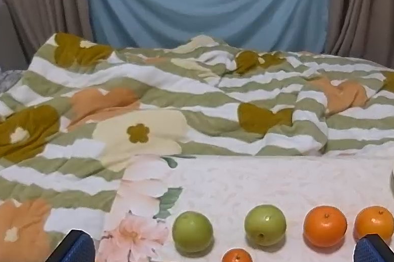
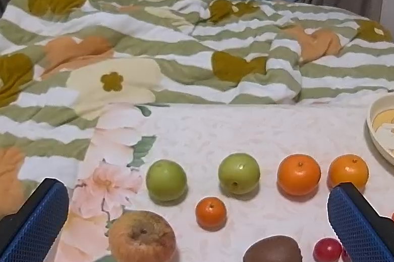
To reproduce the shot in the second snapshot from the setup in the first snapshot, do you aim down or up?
Down
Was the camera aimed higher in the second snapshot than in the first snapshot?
No
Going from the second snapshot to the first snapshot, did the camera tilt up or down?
Up
